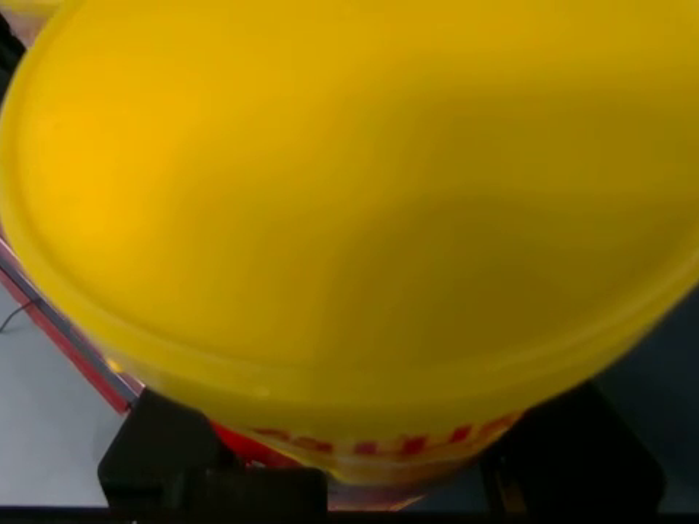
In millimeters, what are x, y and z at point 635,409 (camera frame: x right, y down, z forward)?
(169, 88, 296)

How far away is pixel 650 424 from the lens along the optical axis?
292mm

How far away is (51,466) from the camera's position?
1079 millimetres

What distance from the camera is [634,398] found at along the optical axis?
30.0 centimetres

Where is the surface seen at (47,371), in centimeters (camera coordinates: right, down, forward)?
(-79.8, 29.1, 119.5)

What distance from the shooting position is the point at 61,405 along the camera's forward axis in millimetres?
1152

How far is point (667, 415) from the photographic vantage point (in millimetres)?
296

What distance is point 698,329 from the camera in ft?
1.104

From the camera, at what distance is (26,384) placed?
3.870 feet

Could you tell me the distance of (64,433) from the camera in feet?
3.677

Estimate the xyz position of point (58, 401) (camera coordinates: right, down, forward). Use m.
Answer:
(-0.742, 0.356, 1.158)

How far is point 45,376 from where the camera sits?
1.190 m
